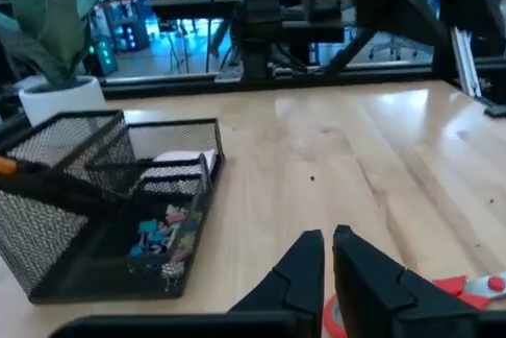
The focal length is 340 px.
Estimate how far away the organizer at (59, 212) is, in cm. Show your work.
Actual size ≈ 14.4 cm
Edge pixels: (88, 113), (96, 299)
Size in pixels = sqrt((96 - 88)^2 + (299 - 113)^2) = 186 px
Distance from the camera = focal length * actual size / size in pixels = 340 * 14.4 / 186 = 26.3 cm
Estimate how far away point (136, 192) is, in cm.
30.0
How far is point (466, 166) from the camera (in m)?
0.364
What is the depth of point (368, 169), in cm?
36.9
